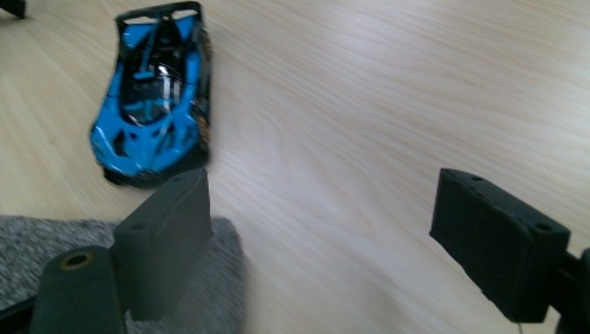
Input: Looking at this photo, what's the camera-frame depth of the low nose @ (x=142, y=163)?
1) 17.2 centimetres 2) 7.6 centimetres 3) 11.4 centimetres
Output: 1
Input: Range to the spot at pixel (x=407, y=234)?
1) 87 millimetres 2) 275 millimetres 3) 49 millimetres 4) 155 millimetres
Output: 4
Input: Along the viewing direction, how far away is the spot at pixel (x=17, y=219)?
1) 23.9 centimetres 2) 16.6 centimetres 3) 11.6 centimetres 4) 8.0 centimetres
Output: 2
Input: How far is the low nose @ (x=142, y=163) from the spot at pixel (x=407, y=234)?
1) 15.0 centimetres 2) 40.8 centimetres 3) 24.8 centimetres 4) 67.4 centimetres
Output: 1
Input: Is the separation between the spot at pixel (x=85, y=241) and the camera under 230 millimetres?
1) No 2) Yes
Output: 2
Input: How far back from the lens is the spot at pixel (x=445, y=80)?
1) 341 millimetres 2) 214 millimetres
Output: 2
